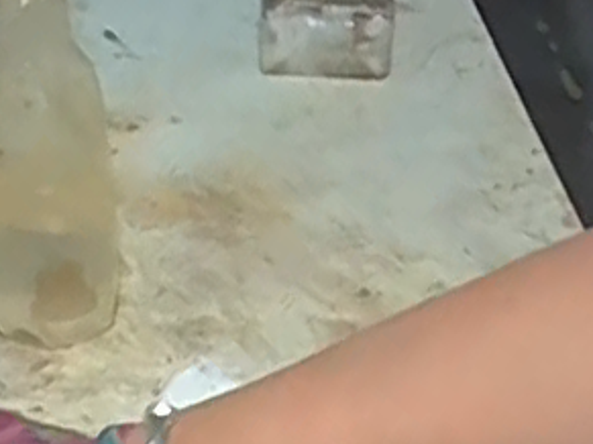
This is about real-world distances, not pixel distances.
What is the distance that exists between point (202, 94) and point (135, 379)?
31.4 centimetres

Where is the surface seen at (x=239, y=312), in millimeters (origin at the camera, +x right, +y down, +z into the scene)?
(-34, 54, 668)

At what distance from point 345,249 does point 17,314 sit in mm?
221

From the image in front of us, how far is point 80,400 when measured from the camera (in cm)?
60.1

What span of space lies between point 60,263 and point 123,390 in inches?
2.99

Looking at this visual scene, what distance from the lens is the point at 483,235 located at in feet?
2.494

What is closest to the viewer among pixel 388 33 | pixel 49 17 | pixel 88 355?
pixel 49 17

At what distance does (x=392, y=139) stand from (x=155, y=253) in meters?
0.236

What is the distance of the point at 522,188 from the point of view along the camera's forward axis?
79.1 centimetres

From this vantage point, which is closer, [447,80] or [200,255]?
[200,255]

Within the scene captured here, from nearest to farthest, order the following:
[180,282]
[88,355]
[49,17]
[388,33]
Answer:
[49,17] < [88,355] < [180,282] < [388,33]

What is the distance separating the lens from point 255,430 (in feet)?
1.099

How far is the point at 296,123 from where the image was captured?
880 millimetres

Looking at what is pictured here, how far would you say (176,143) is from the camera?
2.696ft

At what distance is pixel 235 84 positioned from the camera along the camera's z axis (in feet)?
2.981

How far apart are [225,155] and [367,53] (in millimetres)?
170

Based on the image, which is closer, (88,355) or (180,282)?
(88,355)

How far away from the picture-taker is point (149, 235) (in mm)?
734

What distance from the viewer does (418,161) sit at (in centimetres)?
84.2

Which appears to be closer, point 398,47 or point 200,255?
point 200,255

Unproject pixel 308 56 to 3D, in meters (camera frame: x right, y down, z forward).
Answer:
(0.010, -0.133, 0.921)

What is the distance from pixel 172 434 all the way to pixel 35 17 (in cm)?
27.0

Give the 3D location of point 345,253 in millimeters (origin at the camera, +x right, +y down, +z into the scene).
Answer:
(31, 20, 728)
